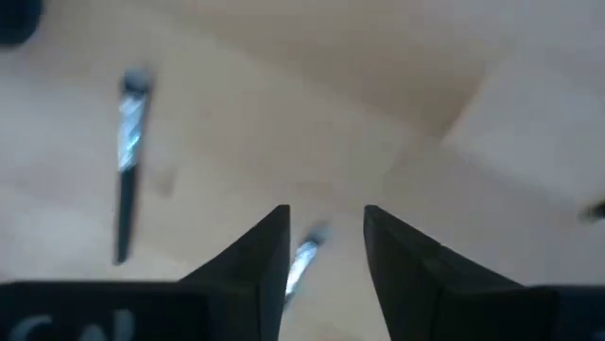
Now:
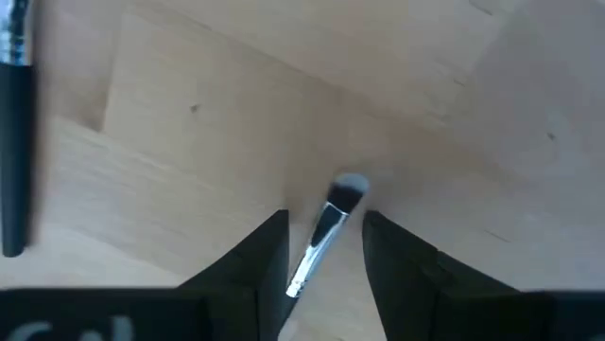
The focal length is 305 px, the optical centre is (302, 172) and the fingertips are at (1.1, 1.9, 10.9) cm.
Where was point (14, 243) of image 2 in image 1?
[118, 257]
